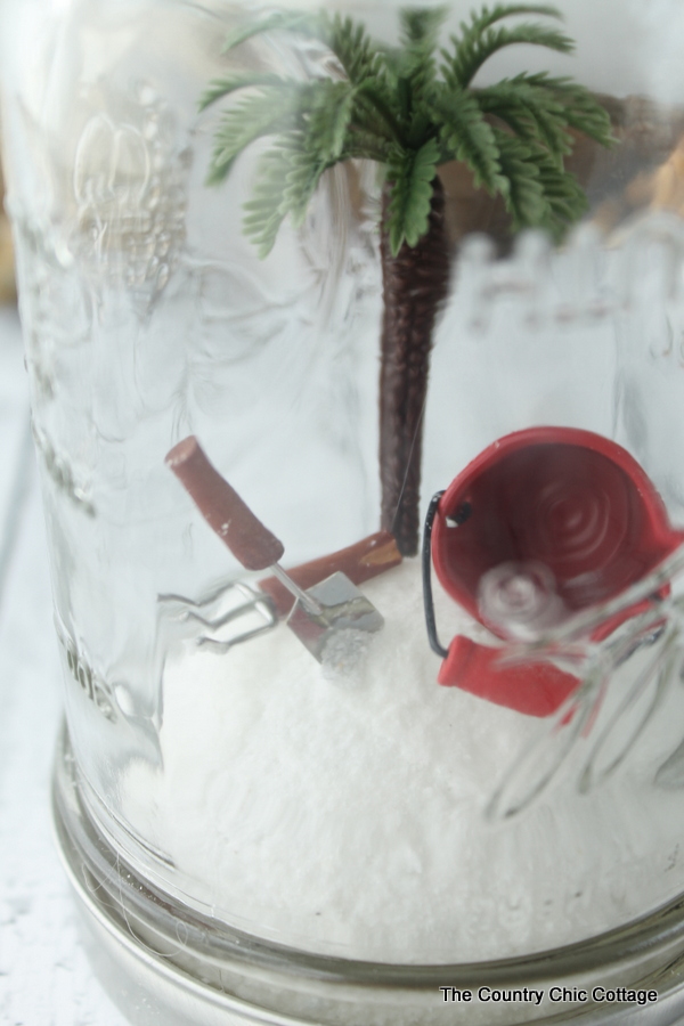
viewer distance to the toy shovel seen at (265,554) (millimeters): 198
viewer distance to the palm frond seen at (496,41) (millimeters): 174
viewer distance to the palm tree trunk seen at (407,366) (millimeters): 199
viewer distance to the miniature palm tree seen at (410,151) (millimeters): 178
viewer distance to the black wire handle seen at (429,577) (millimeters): 199
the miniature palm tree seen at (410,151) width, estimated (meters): 0.043
